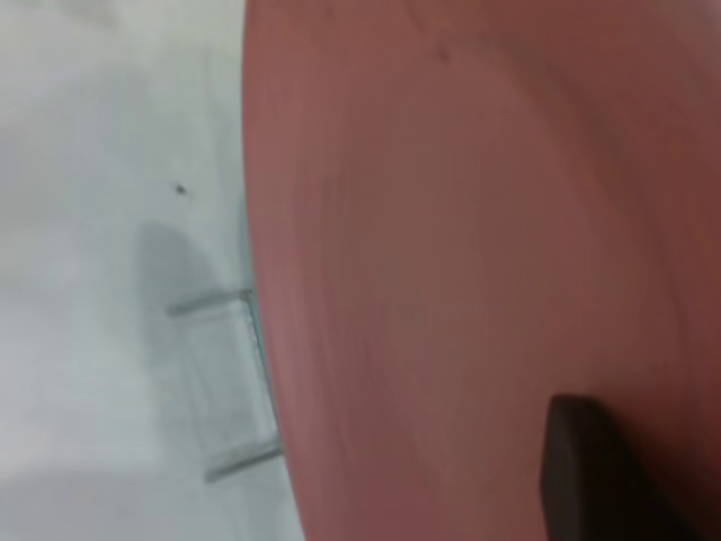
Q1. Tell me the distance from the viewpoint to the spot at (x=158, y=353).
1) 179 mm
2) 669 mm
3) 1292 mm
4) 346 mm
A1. 4

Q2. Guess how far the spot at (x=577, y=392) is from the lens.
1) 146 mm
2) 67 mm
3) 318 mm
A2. 1

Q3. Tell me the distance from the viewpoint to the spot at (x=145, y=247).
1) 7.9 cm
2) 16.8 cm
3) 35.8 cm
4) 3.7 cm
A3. 3

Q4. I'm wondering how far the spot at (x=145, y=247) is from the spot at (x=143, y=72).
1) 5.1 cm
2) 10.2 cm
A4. 2

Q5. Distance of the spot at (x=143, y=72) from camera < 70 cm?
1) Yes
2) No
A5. 1

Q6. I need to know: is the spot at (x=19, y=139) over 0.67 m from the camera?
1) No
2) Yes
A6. 1

